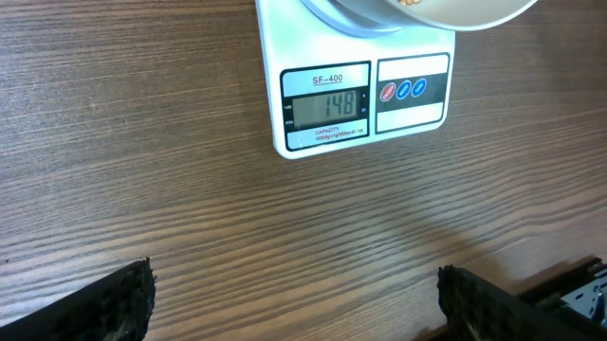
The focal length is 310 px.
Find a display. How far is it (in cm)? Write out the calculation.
Pixel: (319, 109)
Edges: (323, 95), (328, 122)
Size in the image = √((328 − 323)² + (122 − 95)²) = 27 px
Actual size ≈ 1.9 cm
Distance = focal length × actual size ÷ size in the image = 310 × 1.9 ÷ 27 = 21.8 cm
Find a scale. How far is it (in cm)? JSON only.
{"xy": [358, 71], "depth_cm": 21.3}
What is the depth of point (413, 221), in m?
0.296
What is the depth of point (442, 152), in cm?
28.8
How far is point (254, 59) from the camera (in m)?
0.206
